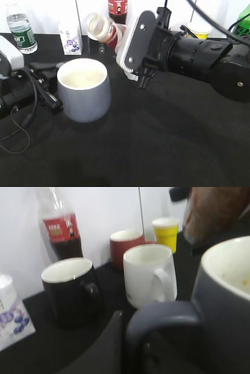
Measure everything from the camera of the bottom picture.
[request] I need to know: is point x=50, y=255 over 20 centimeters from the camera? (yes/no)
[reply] Yes
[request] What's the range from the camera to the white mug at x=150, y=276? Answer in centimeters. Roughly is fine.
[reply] 29 centimeters
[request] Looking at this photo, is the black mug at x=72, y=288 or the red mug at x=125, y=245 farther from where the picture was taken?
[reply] The red mug
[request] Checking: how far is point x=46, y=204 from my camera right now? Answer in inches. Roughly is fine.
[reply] 14 inches
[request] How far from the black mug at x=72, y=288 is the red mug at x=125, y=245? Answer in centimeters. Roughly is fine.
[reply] 19 centimeters
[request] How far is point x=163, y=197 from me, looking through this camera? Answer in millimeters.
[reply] 612 millimeters
